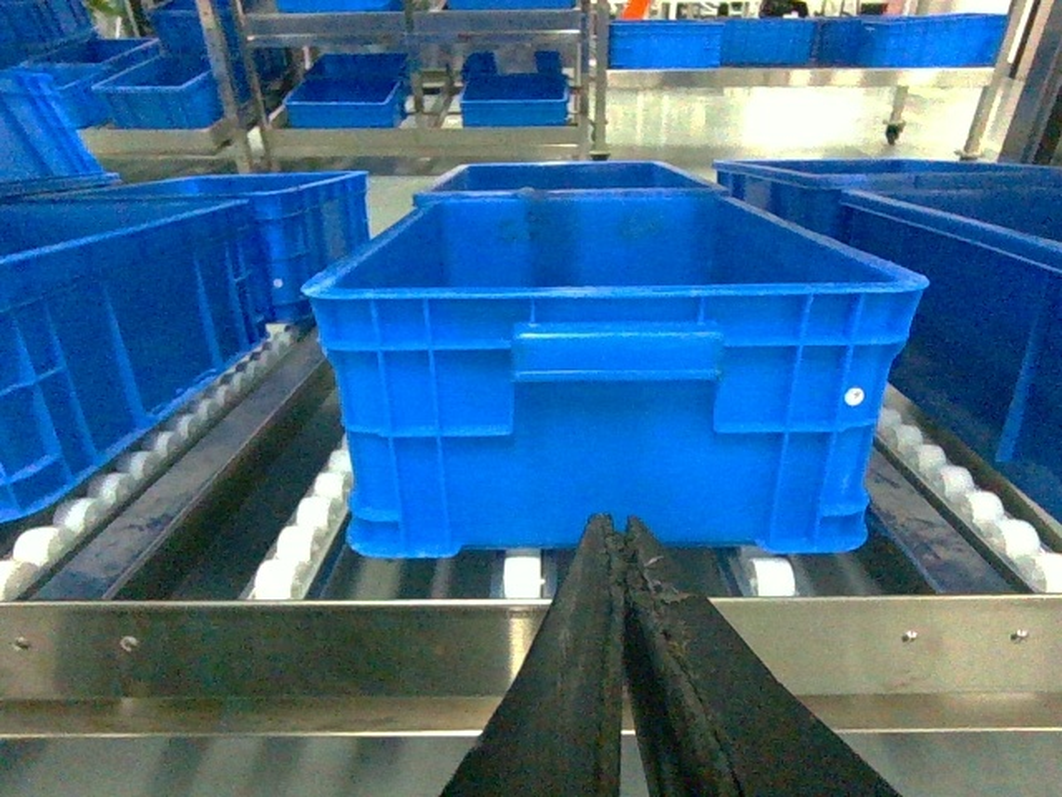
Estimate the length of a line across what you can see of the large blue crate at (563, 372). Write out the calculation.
True span ≈ 28.9 cm
Endpoints: (337, 375), (886, 368)
Span in pixels = √((886 − 337)² + (375 − 368)²) = 549 px
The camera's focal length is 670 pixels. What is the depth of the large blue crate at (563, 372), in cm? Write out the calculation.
Distance = focal length × true span ÷ span in pixels = 670 × 28.9 ÷ 549 = 35.3 cm
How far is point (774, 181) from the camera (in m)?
0.863
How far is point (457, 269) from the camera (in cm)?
73.2
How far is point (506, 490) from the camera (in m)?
0.377
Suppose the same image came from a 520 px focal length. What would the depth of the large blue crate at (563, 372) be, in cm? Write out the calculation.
Distance = focal length × true span ÷ span in pixels = 520 × 28.9 ÷ 549 = 27.4 cm
